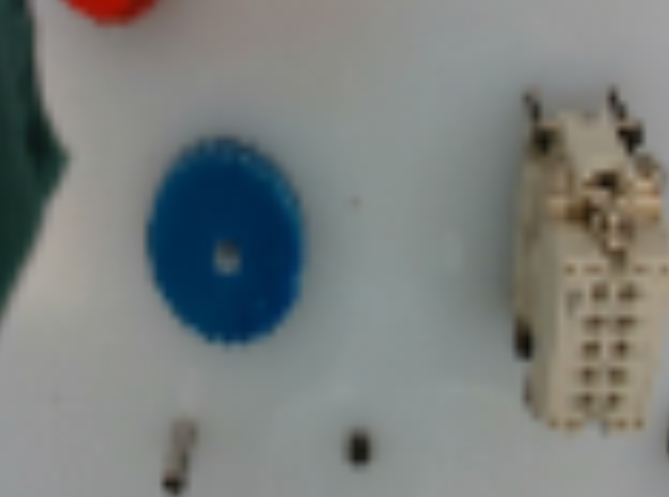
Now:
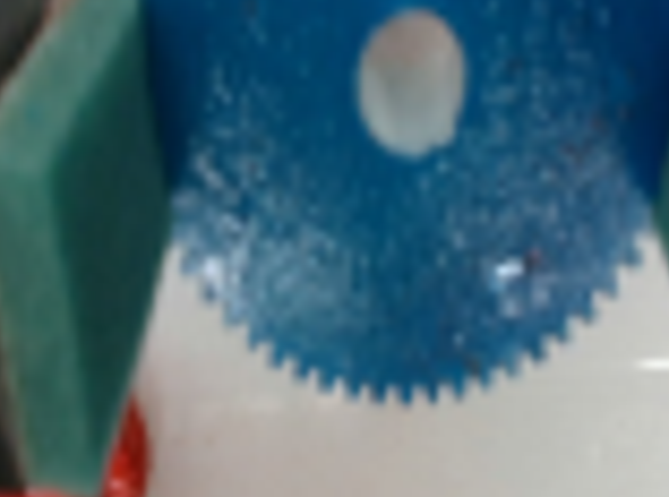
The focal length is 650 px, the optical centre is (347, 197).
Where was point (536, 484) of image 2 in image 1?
out of view
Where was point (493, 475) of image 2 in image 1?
out of view
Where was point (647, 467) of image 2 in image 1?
out of view
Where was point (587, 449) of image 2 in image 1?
out of view
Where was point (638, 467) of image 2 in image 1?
out of view
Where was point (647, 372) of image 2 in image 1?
out of view
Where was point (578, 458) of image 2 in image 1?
out of view
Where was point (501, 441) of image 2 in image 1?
out of view
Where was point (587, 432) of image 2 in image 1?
out of view
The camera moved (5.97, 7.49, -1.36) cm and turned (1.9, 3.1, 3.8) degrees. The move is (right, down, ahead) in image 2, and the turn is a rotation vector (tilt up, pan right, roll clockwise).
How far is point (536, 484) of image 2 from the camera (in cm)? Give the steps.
In image 1: out of view, so can't triangulate
Estimated depth ≈ 31.1 cm
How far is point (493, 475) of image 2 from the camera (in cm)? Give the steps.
In image 1: out of view, so can't triangulate
Estimated depth ≈ 30.8 cm
